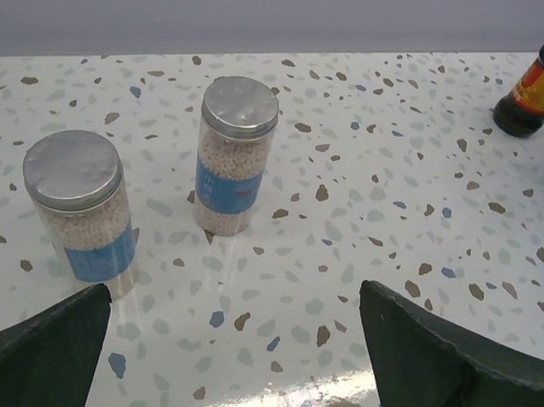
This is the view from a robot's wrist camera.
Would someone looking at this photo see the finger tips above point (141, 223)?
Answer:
No.
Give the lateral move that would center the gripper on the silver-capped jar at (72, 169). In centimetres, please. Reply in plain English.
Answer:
Compared with the fingertips, the silver-capped jar at (72, 169) sits off to the side by 10.5 cm to the left.
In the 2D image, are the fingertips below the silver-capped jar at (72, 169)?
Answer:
Yes.
